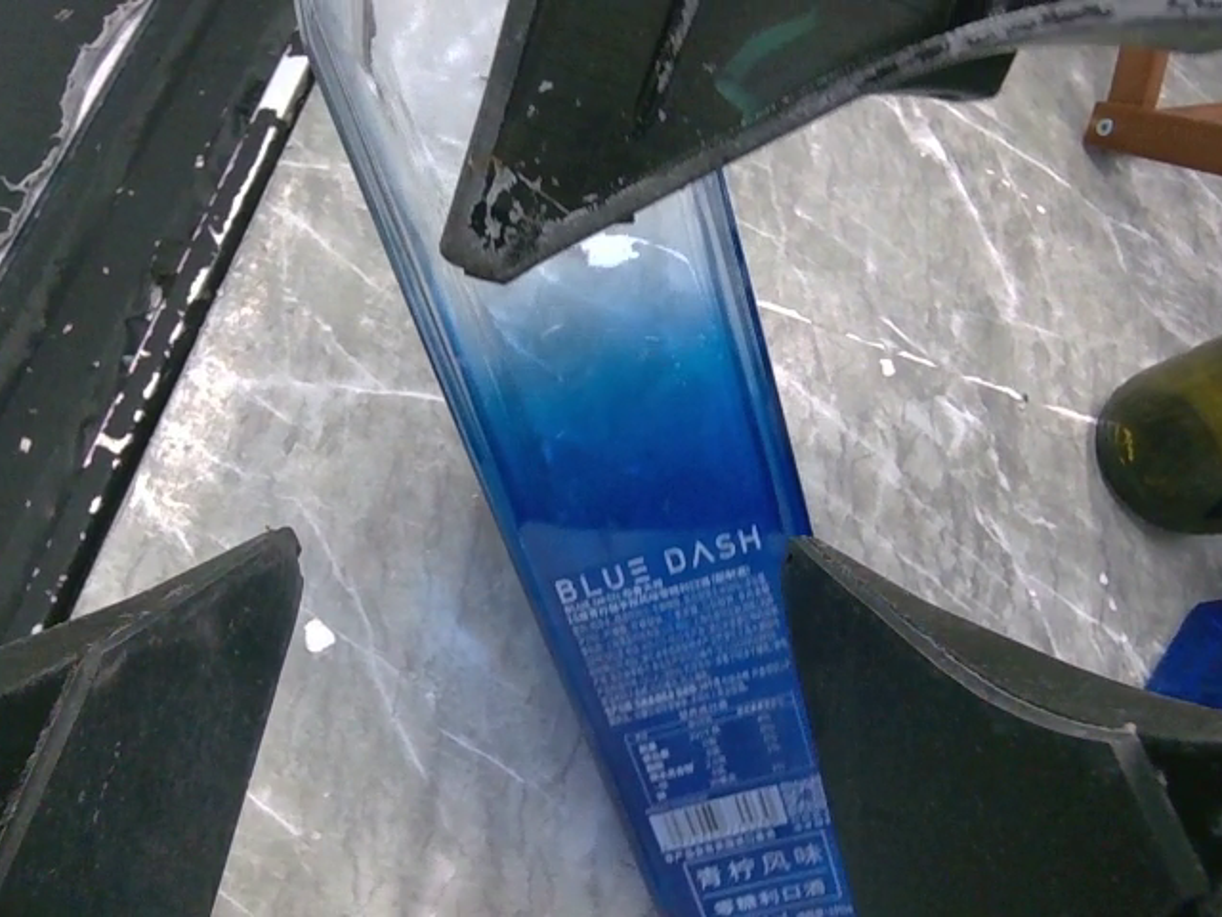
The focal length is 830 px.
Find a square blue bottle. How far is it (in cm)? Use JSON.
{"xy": [600, 358], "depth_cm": 15.4}
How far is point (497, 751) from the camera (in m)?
0.265
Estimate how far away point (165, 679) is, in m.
0.103
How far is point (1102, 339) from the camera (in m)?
0.371
